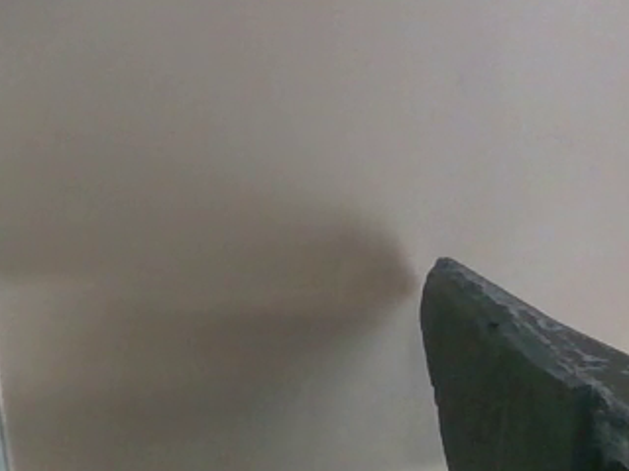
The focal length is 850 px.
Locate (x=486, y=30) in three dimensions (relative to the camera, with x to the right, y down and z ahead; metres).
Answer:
(0.030, -0.036, 0.152)

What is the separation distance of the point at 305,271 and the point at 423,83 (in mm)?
39

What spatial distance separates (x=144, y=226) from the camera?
0.136 meters

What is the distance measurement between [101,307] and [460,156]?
0.068m

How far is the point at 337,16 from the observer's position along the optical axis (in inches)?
5.57

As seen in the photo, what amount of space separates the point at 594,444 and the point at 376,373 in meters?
0.070

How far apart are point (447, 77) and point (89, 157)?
0.208 feet

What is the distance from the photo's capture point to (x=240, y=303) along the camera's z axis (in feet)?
0.469

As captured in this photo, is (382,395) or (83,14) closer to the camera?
(83,14)

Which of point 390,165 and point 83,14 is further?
point 390,165

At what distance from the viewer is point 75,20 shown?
12.7 cm

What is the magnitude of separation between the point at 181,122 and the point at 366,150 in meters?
0.032

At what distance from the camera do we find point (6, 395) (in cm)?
13.3

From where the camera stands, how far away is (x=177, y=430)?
143 millimetres

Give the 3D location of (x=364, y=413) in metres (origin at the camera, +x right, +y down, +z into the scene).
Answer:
(0.008, 0.031, 0.154)

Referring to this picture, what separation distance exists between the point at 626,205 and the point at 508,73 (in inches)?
1.44

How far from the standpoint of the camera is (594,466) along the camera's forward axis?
0.087m

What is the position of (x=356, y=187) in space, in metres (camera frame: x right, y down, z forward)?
(0.007, -0.008, 0.147)

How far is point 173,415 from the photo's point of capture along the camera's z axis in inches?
5.61

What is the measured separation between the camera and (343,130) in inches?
5.70
